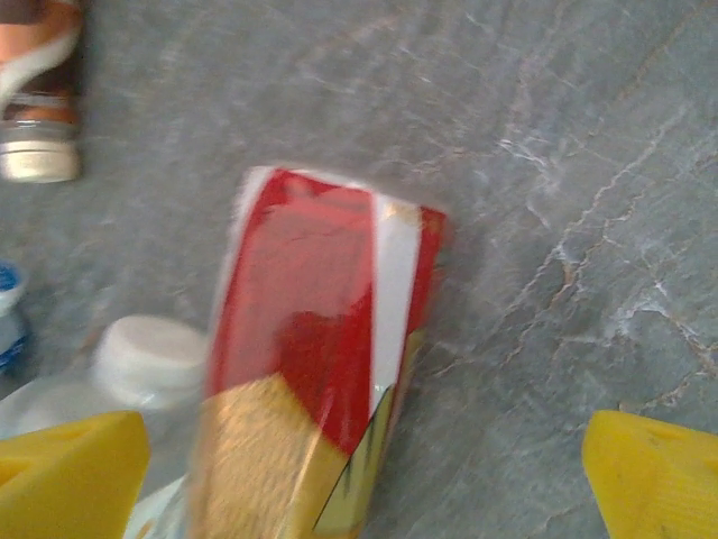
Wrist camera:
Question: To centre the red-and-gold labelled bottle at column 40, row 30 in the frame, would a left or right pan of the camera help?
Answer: Left.

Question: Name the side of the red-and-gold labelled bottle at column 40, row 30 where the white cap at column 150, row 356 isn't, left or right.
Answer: Left.

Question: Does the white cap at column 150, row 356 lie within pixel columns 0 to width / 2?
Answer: Yes.

